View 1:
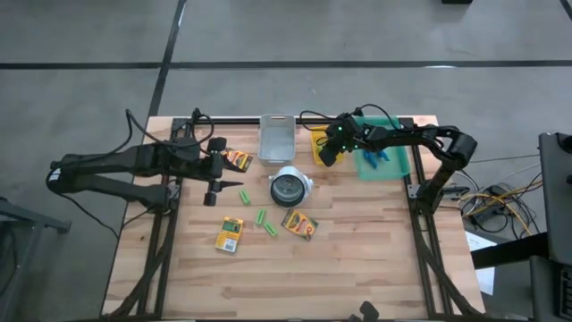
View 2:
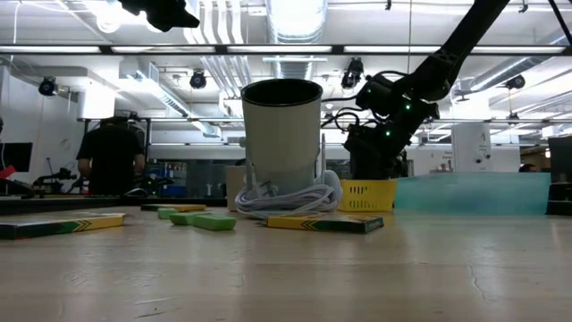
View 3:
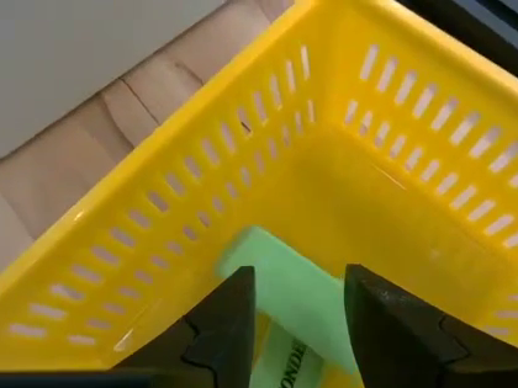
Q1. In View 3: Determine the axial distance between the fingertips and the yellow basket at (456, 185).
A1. 32 mm more.

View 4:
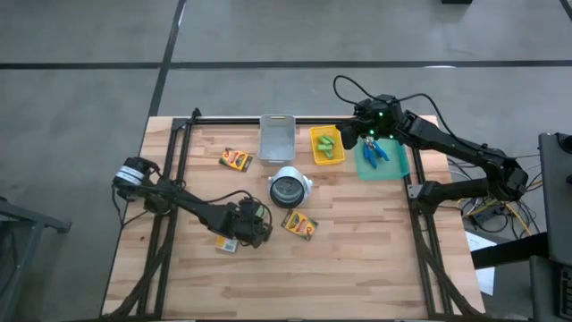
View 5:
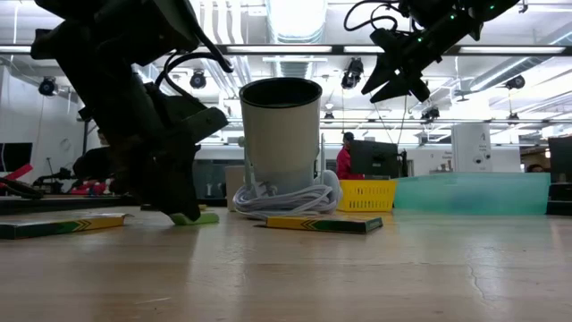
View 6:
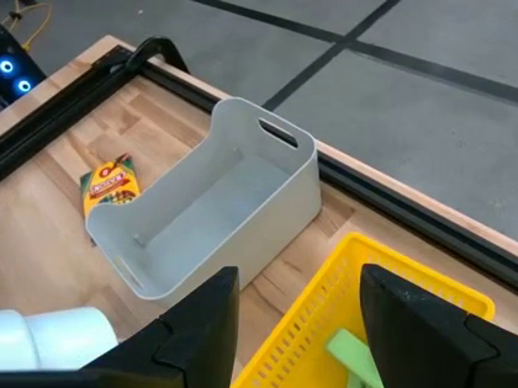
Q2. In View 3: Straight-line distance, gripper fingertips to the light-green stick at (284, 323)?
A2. 16 mm.

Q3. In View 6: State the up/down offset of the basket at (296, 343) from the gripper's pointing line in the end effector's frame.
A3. Just 137 mm down.

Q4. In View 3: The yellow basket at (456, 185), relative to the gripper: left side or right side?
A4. I'm going with right.

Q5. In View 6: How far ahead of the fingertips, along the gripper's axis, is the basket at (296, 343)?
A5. I'd say 153 mm.

